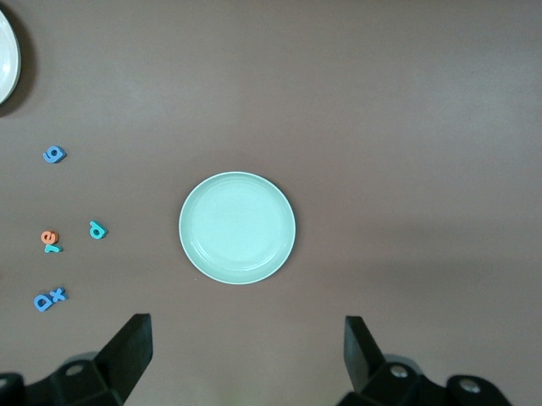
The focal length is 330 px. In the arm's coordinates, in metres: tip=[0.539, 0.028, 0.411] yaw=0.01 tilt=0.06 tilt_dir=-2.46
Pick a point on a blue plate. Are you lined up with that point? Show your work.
Blue plate: pixel (235, 220)
Going straight down, the gripper lands at: (274, 203)
Error right in the image ≈ -0.069 m
Error up in the image ≈ -0.030 m
Image right, in the arm's axes = (cos(yaw), sin(yaw)) = (cos(0.01), sin(0.01)) = (1.000, 0.010)
Image up, in the arm's axes = (-sin(yaw), cos(yaw)) = (-0.010, 1.000)
Move = error right · image right + error up · image up = -0.069 · (1.000, 0.010) + (-0.030) · (-0.010, 1.000) = (-0.069, -0.031) m
New position = tip + move = (0.539, 0.028) + (-0.069, -0.031) = (0.470, -0.003) m
Distance to move = √((-0.069)² + (-0.031)²) = 0.076 m
Lined up (within 0.02 m)? 0.076 ≥ 0.02, so no
